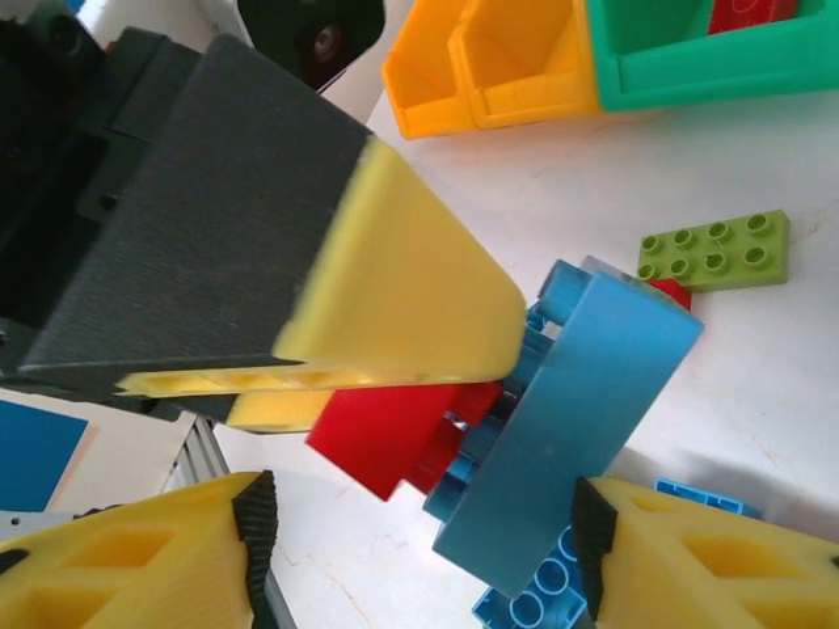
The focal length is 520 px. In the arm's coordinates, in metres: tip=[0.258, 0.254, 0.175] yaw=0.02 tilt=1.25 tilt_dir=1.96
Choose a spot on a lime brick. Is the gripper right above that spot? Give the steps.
Lime brick: pixel (716, 250)
Spot straight below the gripper: (424, 498)
Offset right in the image ≈ 0.034 m
Offset up in the image ≈ 0.134 m
Image right, in the arm's axes = (cos(yaw), sin(yaw)) = (cos(0.02), sin(0.02)) = (1.000, 0.020)
Image up, in the arm's axes = (-sin(yaw), cos(yaw)) = (-0.020, 1.000)
Move = offset right × image right + offset up × image up = 0.034 × (1.000, 0.020) + 0.134 × (-0.020, 1.000) = (0.031, 0.135) m
New position = tip + move = (0.258, 0.254) + (0.031, 0.135) = (0.289, 0.389) m
Distance to move = √(0.031² + 0.135²) = 0.139 m
Lined up (within 0.02 m)? 0.139 ≥ 0.02, so no
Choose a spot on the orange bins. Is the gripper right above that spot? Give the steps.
Orange bins: pixel (500, 64)
Spot straight below the gripper: (424, 498)
Offset right in the image ≈ -0.040 m, ignoring height (the point only appears right of the landing spot because of the viewpoint)
Offset up in the image ≈ 0.351 m
Image right, in the arm's axes = (cos(yaw), sin(yaw)) = (cos(0.02), sin(0.02)) = (1.000, 0.020)
Image up, in the arm's axes = (-sin(yaw), cos(yaw)) = (-0.020, 1.000)
Move = offset right × image right + offset up × image up = -0.040 × (1.000, 0.020) + 0.351 × (-0.020, 1.000) = (-0.047, 0.350) m
New position = tip + move = (0.258, 0.254) + (-0.047, 0.350) = (0.211, 0.604) m
Distance to move = √((-0.047)² + 0.350²) = 0.353 m
Lined up (within 0.02 m)? 0.353 ≥ 0.02, so no
